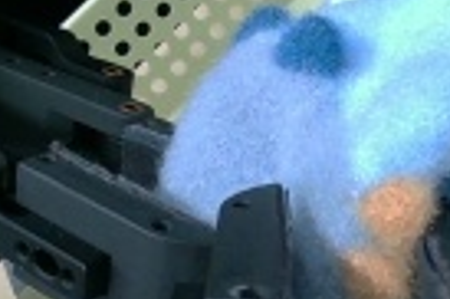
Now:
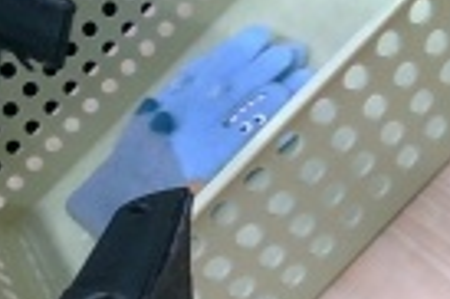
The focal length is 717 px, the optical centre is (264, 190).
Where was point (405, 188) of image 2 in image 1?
out of view
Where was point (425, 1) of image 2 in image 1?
out of view
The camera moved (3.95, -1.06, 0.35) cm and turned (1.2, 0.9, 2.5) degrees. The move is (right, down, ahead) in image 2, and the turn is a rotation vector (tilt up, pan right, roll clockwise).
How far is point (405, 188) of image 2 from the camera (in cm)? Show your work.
Match in image 1: out of view, so can't triangulate
Depth ≈ 27.1 cm
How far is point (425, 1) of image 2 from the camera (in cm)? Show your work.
Match in image 1: out of view, so can't triangulate
Depth ≈ 22.9 cm
